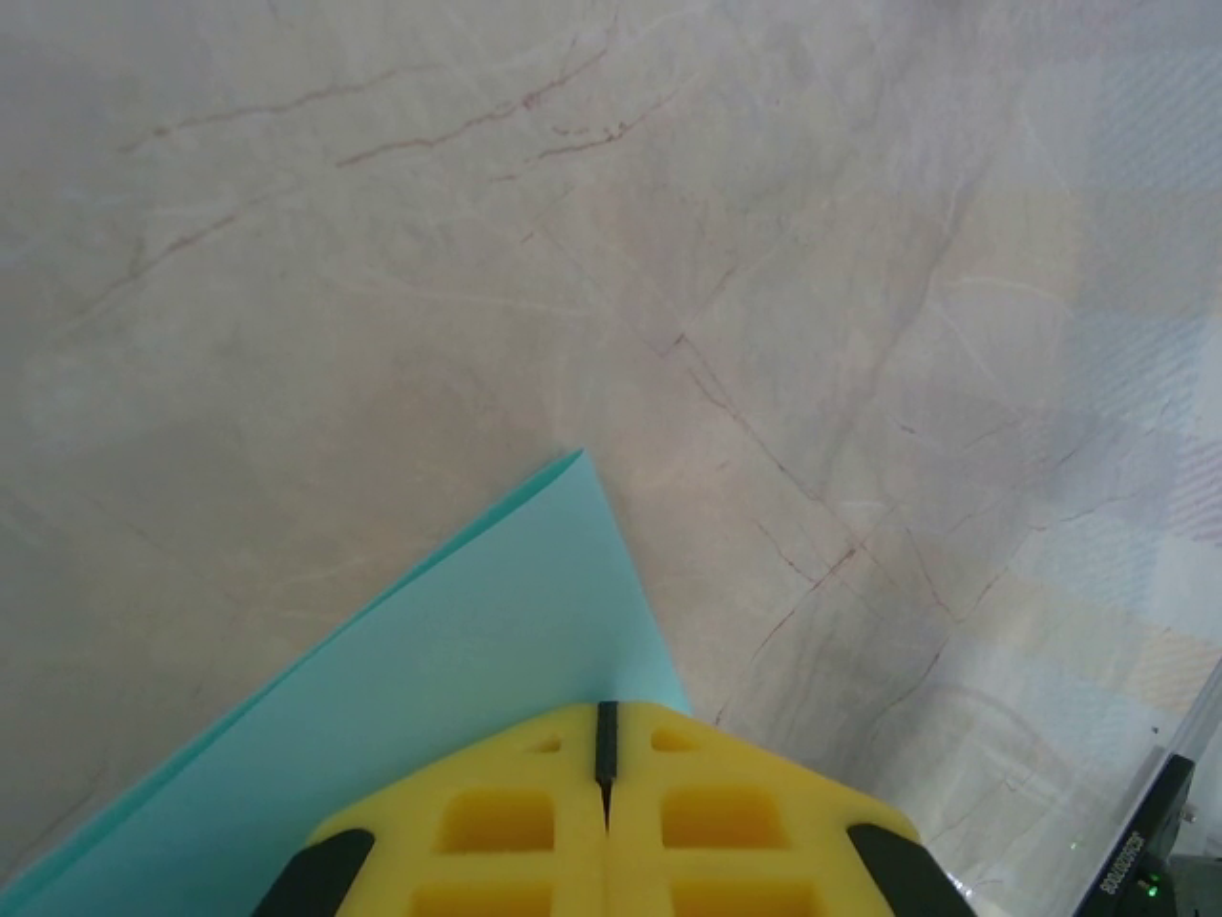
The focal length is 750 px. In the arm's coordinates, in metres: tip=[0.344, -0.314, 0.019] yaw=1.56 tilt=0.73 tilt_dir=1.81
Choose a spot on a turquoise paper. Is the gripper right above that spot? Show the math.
Turquoise paper: at (524, 619)
Going straight down, the gripper lands at: (596, 737)
Gap right in the picture ~ -0.010 m
Gap up in the picture ~ 0.021 m
Picture right, in the arm's axes = (cos(yaw), sin(yaw)) = (cos(1.56), sin(1.56)) = (0.011, 1.000)
Picture up, in the arm's axes = (-sin(yaw), cos(yaw)) = (-1.000, 0.011)
Move = gap right * picture right + gap up * picture up = -0.010 * (0.011, 1.000) + 0.021 * (-1.000, 0.011) = (-0.021, -0.010) m
Goal = tip + move = (0.344, -0.314) + (-0.021, -0.010) = (0.323, -0.324) m
Length of the move = sqrt((-0.021)**2 + (-0.010)**2) = 0.023 m
Lined up (within 0.02 m)? 0.023 >= 0.02, so no
